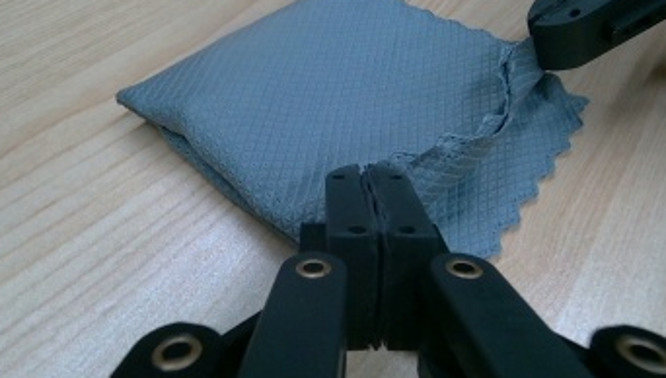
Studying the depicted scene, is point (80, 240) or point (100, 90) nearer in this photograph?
point (80, 240)

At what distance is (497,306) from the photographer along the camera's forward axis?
62 mm

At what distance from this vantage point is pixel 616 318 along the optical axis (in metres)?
0.120

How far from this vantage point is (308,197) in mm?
109

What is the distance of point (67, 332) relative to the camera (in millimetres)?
103

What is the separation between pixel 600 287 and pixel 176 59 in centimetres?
16.4

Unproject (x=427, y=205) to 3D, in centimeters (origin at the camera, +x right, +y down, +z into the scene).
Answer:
(2.6, 0.4, 11.7)

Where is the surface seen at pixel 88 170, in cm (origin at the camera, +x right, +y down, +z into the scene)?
(-7.7, -0.6, 13.0)

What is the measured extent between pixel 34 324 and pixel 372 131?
0.355ft

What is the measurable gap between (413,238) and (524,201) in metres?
0.073

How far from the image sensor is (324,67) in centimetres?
16.1

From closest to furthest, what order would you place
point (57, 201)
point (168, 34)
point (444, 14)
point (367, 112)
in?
point (57, 201)
point (367, 112)
point (168, 34)
point (444, 14)

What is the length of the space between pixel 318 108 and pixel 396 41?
56 millimetres

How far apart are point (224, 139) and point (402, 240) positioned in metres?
0.061

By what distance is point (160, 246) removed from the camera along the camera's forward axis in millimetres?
118

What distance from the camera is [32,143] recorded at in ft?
0.437

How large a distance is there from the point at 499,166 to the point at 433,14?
0.287 ft

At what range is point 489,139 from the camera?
11.6 centimetres

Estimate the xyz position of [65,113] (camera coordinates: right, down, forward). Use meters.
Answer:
(-0.092, -0.026, 0.141)

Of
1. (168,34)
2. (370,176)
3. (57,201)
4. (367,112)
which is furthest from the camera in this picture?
(168,34)

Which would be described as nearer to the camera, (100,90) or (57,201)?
(57,201)

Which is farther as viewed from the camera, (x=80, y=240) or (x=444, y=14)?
(x=444, y=14)

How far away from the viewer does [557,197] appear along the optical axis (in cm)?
14.2
